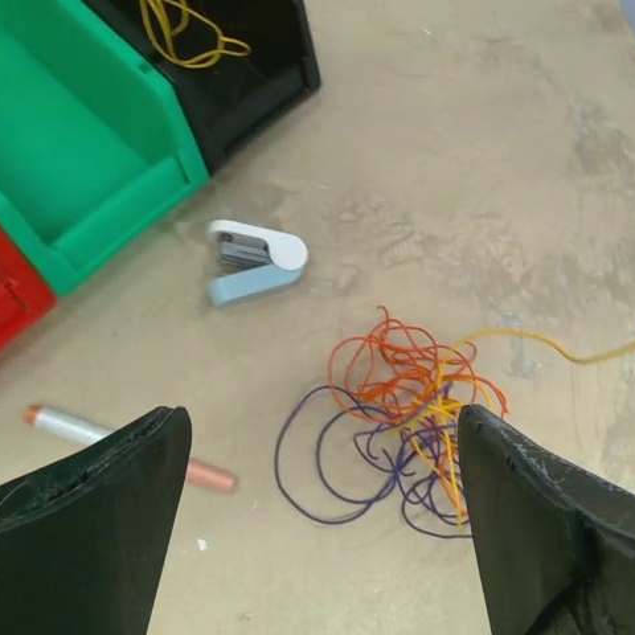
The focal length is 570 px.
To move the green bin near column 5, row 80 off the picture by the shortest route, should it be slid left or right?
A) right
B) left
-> B)
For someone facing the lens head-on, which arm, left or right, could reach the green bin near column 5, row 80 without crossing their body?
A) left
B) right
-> B)
